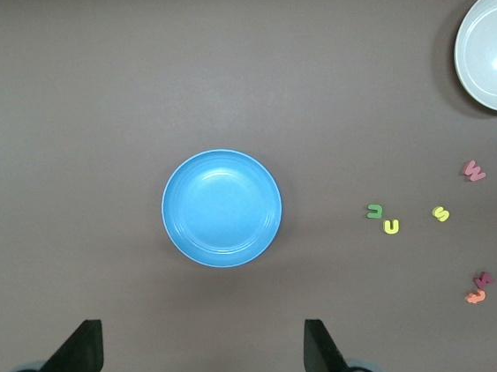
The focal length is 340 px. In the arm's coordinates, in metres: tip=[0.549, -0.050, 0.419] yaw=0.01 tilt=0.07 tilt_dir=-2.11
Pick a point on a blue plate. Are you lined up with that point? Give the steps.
Blue plate: at (222, 209)
Going straight down, the gripper lands at: (229, 197)
Error right in the picture ≈ -0.013 m
Error up in the picture ≈ -0.021 m
Picture right, in the arm's axes = (cos(yaw), sin(yaw)) = (cos(0.01), sin(0.01)) = (1.000, 0.010)
Picture up, in the arm's axes = (-sin(yaw), cos(yaw)) = (-0.010, 1.000)
Move = error right × picture right + error up × picture up = -0.013 × (1.000, 0.010) + (-0.021) × (-0.010, 1.000) = (-0.013, -0.021) m
Goal = tip + move = (0.549, -0.050) + (-0.013, -0.021) = (0.536, -0.071) m
Distance to move = √((-0.013)² + (-0.021)²) = 0.025 m
Lined up (within 0.02 m)? 0.025 ≥ 0.02, so no
